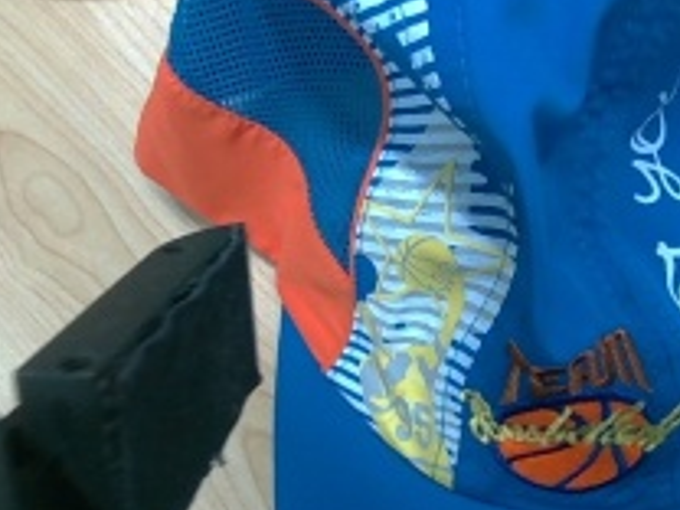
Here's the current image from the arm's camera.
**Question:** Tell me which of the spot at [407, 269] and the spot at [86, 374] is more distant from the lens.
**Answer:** the spot at [407, 269]

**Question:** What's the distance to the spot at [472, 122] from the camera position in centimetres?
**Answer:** 11.2 cm

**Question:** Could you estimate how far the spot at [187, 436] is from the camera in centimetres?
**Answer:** 8.3 cm

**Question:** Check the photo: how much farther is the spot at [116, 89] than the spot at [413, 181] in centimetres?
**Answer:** 9.9 cm

